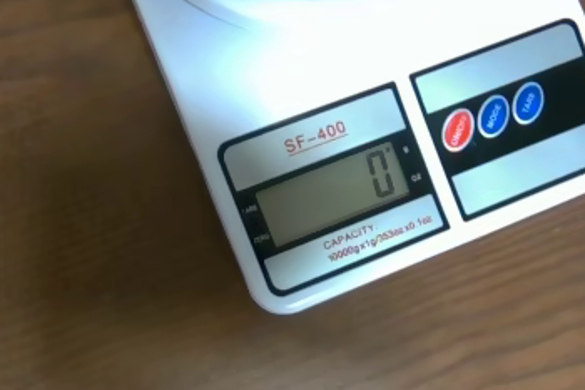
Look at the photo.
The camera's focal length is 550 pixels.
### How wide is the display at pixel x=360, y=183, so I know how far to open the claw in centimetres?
1.9

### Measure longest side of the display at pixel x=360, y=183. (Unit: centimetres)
5.1

